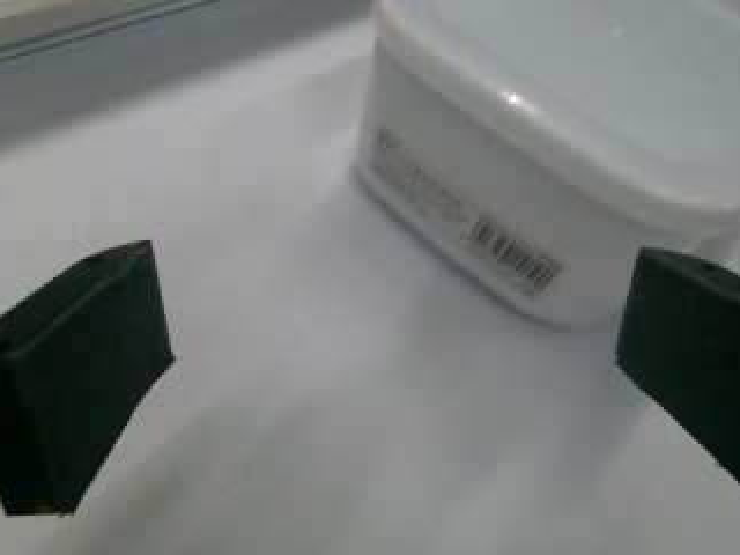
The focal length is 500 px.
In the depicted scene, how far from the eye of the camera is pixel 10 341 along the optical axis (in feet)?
0.197

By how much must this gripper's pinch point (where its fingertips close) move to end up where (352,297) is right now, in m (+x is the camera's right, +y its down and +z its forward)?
(-0.013, 0.004, 0.041)

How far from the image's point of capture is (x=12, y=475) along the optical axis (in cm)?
6.1

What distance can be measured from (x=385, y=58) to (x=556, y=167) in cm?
5.8

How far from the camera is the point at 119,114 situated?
0.585ft

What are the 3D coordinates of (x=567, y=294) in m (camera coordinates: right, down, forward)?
(0.057, 0.005, 0.146)

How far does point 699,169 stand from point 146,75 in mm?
188

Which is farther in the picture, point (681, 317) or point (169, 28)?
point (169, 28)

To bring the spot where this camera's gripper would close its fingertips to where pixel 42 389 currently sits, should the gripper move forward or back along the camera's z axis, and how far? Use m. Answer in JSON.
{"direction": "back", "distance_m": 0.050}

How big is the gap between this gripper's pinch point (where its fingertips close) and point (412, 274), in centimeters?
5.2

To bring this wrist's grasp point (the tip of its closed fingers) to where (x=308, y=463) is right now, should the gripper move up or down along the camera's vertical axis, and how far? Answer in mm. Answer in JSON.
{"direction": "down", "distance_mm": 44}

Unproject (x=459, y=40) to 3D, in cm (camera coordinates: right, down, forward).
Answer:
(2.2, -6.0, 12.7)

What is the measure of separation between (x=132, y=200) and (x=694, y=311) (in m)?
0.152

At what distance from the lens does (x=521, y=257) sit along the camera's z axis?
145 millimetres

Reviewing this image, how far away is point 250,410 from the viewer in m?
0.127

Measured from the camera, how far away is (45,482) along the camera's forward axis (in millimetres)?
62

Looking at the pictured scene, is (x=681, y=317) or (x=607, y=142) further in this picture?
(x=607, y=142)

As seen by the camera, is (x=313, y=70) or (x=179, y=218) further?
(x=313, y=70)

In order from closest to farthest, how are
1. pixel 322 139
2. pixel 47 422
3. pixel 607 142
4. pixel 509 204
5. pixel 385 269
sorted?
pixel 47 422, pixel 607 142, pixel 509 204, pixel 385 269, pixel 322 139

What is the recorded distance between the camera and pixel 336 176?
0.595ft

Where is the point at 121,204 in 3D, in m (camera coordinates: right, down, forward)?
(-0.078, -0.023, 0.156)

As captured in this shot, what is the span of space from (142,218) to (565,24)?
0.454ft

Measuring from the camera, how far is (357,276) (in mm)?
158

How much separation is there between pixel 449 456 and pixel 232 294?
0.246 ft

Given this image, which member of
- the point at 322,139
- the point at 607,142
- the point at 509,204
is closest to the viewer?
the point at 607,142

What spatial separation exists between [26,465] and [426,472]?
0.091 meters

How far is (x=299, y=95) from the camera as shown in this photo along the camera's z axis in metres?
0.204
